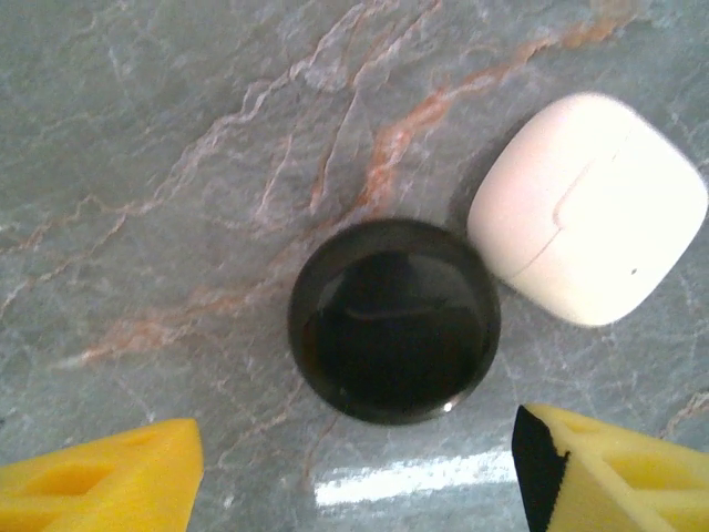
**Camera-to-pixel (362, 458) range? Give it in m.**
0.121 metres

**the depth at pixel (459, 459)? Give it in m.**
0.121 metres

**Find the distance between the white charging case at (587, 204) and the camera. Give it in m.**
0.092 metres

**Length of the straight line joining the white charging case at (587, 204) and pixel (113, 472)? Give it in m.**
0.101 metres

